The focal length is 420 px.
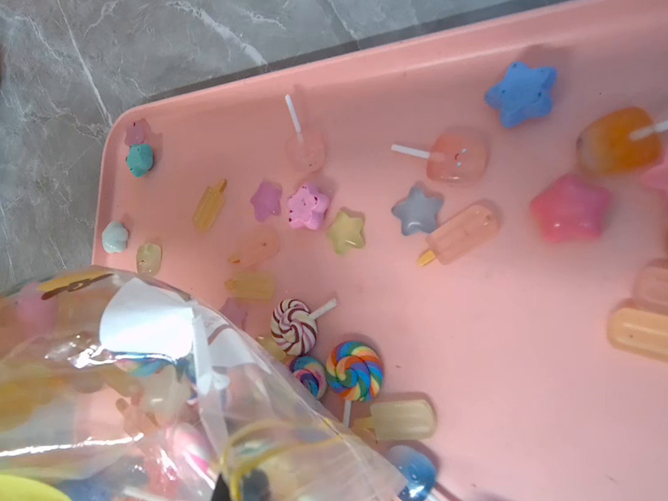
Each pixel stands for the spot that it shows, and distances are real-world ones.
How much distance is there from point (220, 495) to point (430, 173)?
0.530ft

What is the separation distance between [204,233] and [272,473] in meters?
0.204

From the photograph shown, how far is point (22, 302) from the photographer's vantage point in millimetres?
128

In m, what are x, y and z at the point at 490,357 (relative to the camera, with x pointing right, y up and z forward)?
(0.061, -0.041, 0.190)

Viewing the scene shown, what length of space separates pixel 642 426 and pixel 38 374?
20.4cm

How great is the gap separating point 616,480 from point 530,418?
29 mm

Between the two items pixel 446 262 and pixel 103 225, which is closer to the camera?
pixel 446 262

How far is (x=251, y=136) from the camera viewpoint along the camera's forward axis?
0.255 metres

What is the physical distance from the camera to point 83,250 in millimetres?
333

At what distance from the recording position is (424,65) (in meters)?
0.213

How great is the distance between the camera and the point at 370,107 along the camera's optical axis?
223 mm

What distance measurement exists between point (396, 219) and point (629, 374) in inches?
3.91

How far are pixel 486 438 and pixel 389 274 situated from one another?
0.245 feet

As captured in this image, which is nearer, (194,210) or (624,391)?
(624,391)

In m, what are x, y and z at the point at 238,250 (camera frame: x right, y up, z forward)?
(-0.061, 0.000, 0.253)

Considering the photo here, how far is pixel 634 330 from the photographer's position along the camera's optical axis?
0.172 metres

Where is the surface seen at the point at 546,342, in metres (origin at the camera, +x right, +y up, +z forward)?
(0.079, -0.033, 0.183)

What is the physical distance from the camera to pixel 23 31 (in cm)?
42.2

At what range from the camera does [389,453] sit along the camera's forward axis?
7.97 inches

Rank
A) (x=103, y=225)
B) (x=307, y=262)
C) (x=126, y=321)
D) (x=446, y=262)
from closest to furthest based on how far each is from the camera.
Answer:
(x=126, y=321) → (x=446, y=262) → (x=307, y=262) → (x=103, y=225)

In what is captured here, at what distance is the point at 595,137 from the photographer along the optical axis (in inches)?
7.05

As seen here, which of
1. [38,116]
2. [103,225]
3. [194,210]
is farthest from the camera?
[38,116]

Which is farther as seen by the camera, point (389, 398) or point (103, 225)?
point (103, 225)
